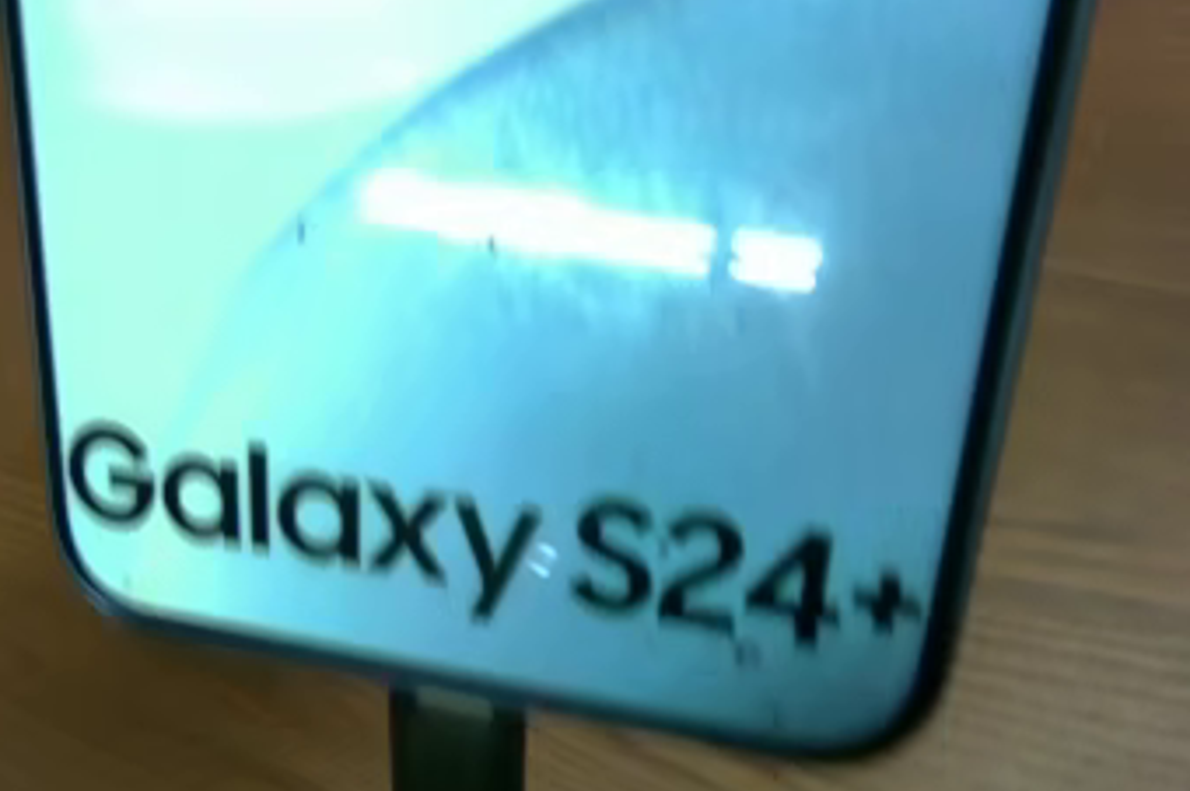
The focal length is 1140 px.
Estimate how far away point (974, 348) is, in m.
0.071
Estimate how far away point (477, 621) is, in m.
0.087
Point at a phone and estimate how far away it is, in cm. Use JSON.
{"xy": [537, 229], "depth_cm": 7.6}
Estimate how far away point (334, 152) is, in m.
0.077
